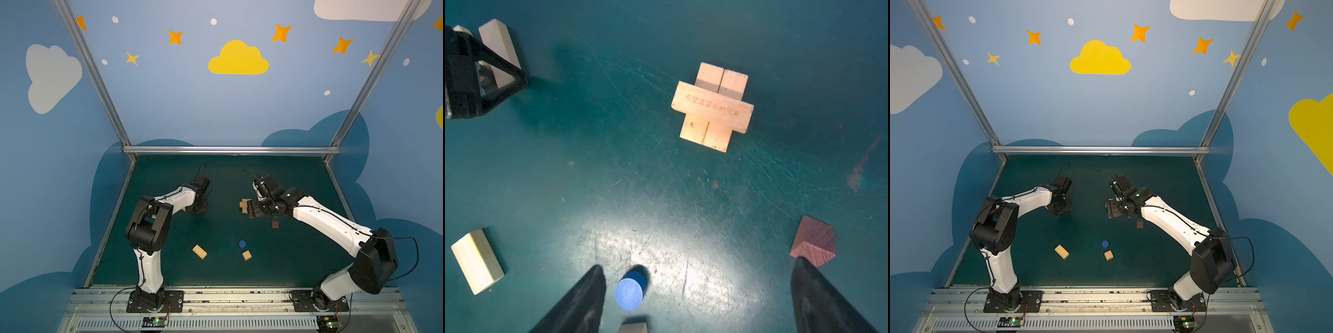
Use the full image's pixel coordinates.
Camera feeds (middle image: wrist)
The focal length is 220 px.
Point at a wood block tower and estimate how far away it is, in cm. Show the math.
Pixel: (712, 108)
Opposite edges: (675, 93), (750, 118)
Size in the image = sqrt((750 - 675)**2 + (118 - 93)**2) = 79 px
Actual size ~ 7.3 cm
Distance from the camera = focal length * actual size / size in the image = 220 * 7.3 / 79 = 20.3 cm
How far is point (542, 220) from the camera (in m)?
0.25
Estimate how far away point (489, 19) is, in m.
0.27
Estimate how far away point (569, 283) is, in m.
0.25
